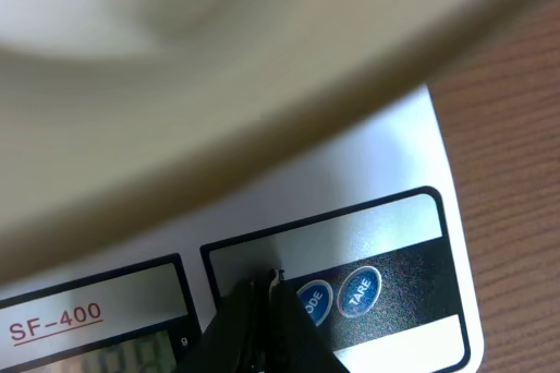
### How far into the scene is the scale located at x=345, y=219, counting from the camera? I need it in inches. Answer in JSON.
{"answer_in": 3.8}

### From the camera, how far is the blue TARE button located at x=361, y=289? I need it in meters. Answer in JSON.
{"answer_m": 0.098}

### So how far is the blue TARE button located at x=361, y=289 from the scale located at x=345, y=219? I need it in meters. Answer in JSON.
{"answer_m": 0.020}

